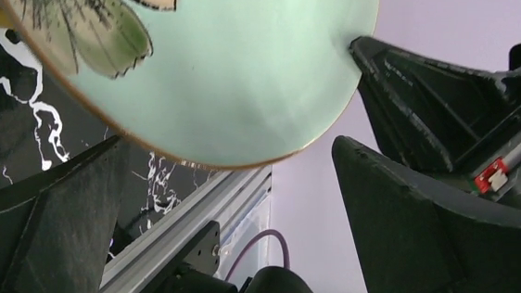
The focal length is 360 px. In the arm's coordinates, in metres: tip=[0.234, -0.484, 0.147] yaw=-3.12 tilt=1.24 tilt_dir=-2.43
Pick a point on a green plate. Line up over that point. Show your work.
Green plate: at (195, 0)
Going straight down, the gripper lands at: (232, 141)
Error right in the picture ≈ -0.014 m
Error up in the picture ≈ 0.055 m
Picture right, in the arm's axes = (cos(yaw), sin(yaw)) = (cos(-3.12), sin(-3.12)) = (-1.000, -0.022)
Picture up, in the arm's axes = (-sin(yaw), cos(yaw)) = (0.022, -1.000)
Move = error right × picture right + error up × picture up = -0.014 × (-1.000, -0.022) + 0.055 × (0.022, -1.000) = (0.015, -0.055) m
New position = tip + move = (0.234, -0.484) + (0.015, -0.055) = (0.249, -0.539) m
Length of the move = √(0.015² + (-0.055)²) = 0.057 m
Lined up before the move (within 0.02 m)? 0.057 ≥ 0.02, so no
